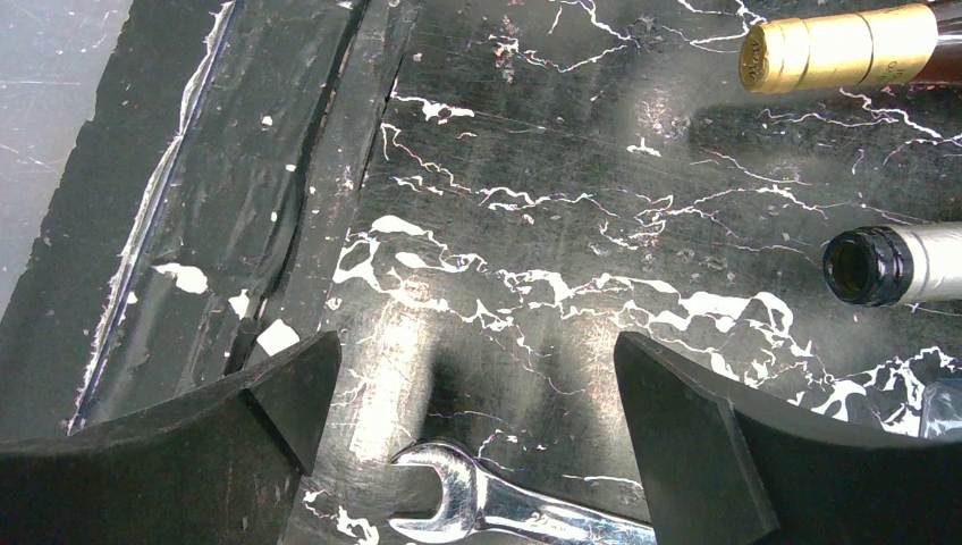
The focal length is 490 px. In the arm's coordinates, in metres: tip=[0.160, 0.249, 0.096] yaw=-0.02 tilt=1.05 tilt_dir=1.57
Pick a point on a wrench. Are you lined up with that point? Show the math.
Wrench: pixel (486, 505)
Spot straight below the gripper: (482, 348)
Gap right in the image ~ 0.000 m
Gap up in the image ~ -0.070 m
Image right, in the arm's axes = (cos(yaw), sin(yaw)) = (cos(-0.02), sin(-0.02)) = (1.000, -0.020)
Image up, in the arm's axes = (-sin(yaw), cos(yaw)) = (0.020, 1.000)
Move = gap right * image right + gap up * image up = 0.000 * (1.000, -0.020) + (-0.070) * (0.020, 1.000) = (-0.001, -0.070) m
Target = tip + move = (0.160, 0.249) + (-0.001, -0.070) = (0.159, 0.179) m
Length of the move = sqrt((-0.001)**2 + (-0.070)**2) = 0.070 m
Lined up (within 0.02 m)? 0.070 >= 0.02, so no
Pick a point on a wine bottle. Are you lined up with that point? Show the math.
Wine bottle: pixel (889, 263)
Spot straight below the gripper: (482, 348)
Gap right in the image ~ 0.138 m
Gap up in the image ~ 0.024 m
Image right, in the arm's axes = (cos(yaw), sin(yaw)) = (cos(-0.02), sin(-0.02)) = (1.000, -0.020)
Image up, in the arm's axes = (-sin(yaw), cos(yaw)) = (0.020, 1.000)
Move = gap right * image right + gap up * image up = 0.138 * (1.000, -0.020) + 0.024 * (0.020, 1.000) = (0.138, 0.021) m
Target = tip + move = (0.160, 0.249) + (0.138, 0.021) = (0.298, 0.270) m
Length of the move = sqrt(0.138**2 + 0.021**2) = 0.140 m
Lined up (within 0.02 m)? 0.140 >= 0.02, so no
